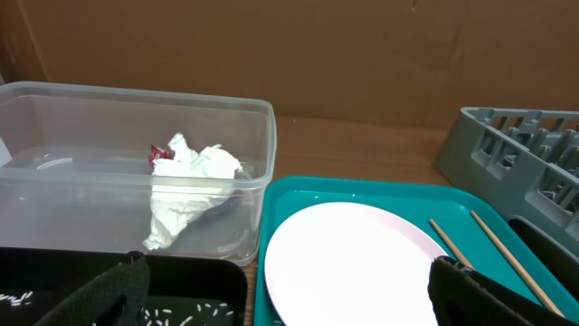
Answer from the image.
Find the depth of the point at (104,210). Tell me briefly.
The distance from the camera to the point at (104,210) is 26.4 centimeters.
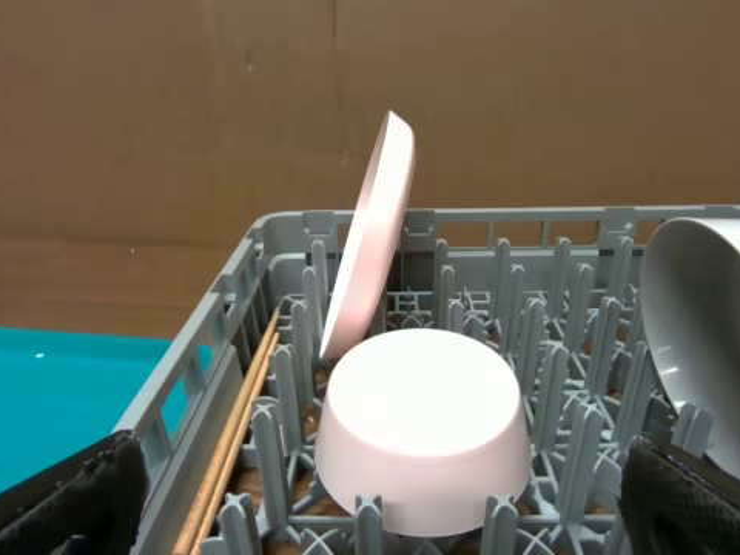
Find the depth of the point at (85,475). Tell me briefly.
The distance from the camera to the point at (85,475) is 7.8 centimeters.
